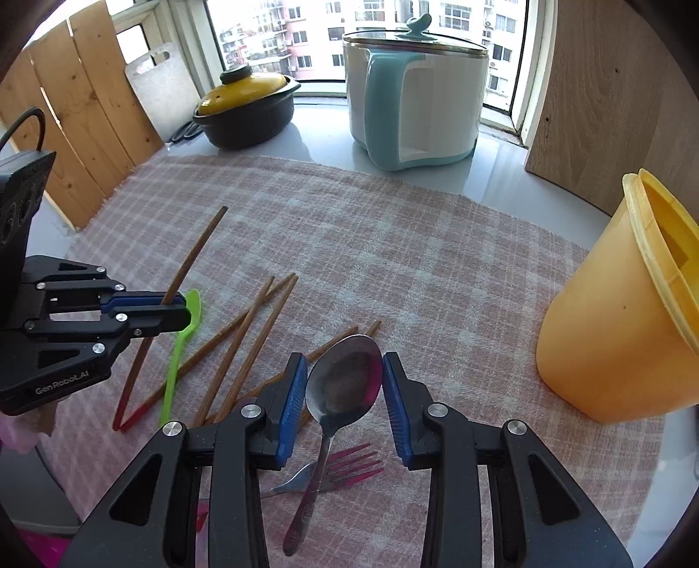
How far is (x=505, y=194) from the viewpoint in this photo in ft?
0.840

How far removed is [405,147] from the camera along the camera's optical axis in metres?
0.245

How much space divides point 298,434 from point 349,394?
0.239 feet

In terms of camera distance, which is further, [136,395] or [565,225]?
[565,225]

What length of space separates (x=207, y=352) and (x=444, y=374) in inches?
7.12

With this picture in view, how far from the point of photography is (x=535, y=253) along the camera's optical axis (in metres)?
0.210

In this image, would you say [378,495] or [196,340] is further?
[196,340]

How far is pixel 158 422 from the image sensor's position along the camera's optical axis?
16.4cm

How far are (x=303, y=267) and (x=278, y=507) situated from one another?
0.618 ft

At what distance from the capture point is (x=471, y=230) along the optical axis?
0.228 meters

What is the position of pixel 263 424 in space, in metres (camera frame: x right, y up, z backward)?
(-0.025, -0.042, -0.074)

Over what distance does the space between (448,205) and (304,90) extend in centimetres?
40.5

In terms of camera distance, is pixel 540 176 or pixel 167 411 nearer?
pixel 167 411

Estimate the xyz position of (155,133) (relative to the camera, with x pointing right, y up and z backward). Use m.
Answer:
(-0.415, 0.345, -0.405)

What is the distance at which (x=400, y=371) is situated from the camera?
0.102 m

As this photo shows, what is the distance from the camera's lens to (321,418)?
0.114 meters

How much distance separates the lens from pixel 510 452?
5.4cm

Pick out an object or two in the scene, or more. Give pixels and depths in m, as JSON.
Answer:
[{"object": "metal spoon", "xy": [343, 385], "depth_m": 0.117}]
